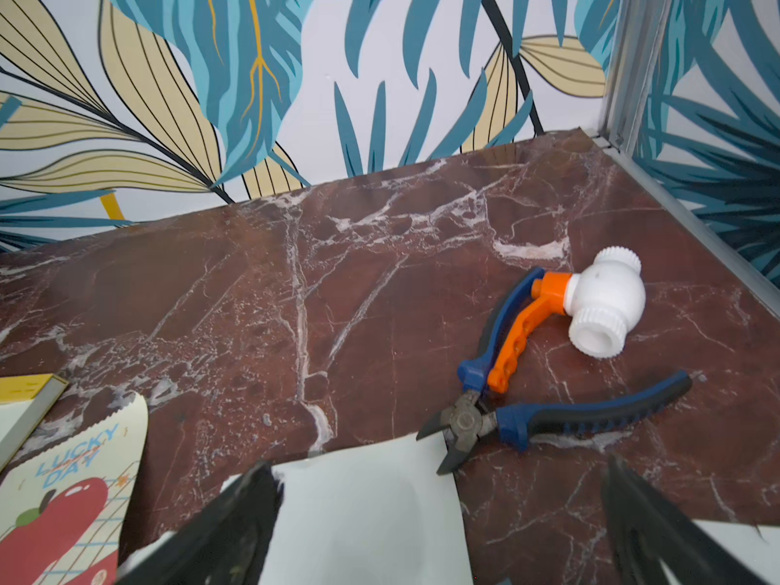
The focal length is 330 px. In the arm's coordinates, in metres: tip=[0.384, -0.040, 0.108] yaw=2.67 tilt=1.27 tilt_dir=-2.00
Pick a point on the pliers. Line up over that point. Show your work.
Pliers: pixel (519, 421)
Spot straight below the gripper: (462, 543)
Error right in the picture ~ 0.034 m
Error up in the picture ~ 0.045 m
Picture right, in the arm's axes = (cos(yaw), sin(yaw)) = (cos(2.67), sin(2.67)) = (-0.891, 0.454)
Picture up, in the arm's axes = (-sin(yaw), cos(yaw)) = (-0.454, -0.891)
Move = error right * picture right + error up * picture up = 0.034 * (-0.891, 0.454) + 0.045 * (-0.454, -0.891) = (-0.051, -0.025) m
Goal = tip + move = (0.384, -0.040) + (-0.051, -0.025) = (0.333, -0.065) m
Length of the move = sqrt((-0.051)**2 + (-0.025)**2) = 0.057 m
Already lined up (within 0.02 m)? 0.057 >= 0.02, so no
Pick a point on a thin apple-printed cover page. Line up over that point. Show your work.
Thin apple-printed cover page: pixel (48, 531)
Spot straight below the gripper: (462, 543)
Error right in the picture ~ -0.236 m
Error up in the picture ~ 0.010 m
Picture right, in the arm's axes = (cos(yaw), sin(yaw)) = (cos(2.67), sin(2.67)) = (-0.891, 0.454)
Picture up, in the arm's axes = (-sin(yaw), cos(yaw)) = (-0.454, -0.891)
Move = error right * picture right + error up * picture up = -0.236 * (-0.891, 0.454) + 0.010 * (-0.454, -0.891) = (0.206, -0.116) m
Goal = tip + move = (0.384, -0.040) + (0.206, -0.116) = (0.590, -0.156) m
Length of the move = sqrt(0.206**2 + (-0.116)**2) = 0.236 m
Already lined up (within 0.02 m)? 0.236 >= 0.02, so no
